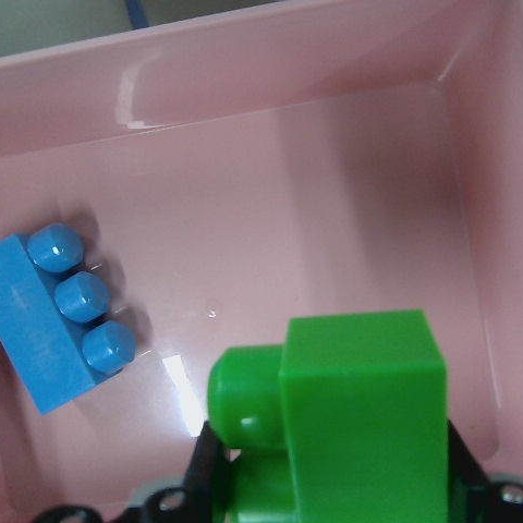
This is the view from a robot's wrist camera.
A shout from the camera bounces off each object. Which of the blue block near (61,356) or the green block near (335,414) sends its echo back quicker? the green block
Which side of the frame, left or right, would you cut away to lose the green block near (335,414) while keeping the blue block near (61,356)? right
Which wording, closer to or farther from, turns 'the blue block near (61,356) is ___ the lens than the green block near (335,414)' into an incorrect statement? closer to
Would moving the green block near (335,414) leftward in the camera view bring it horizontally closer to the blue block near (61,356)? yes
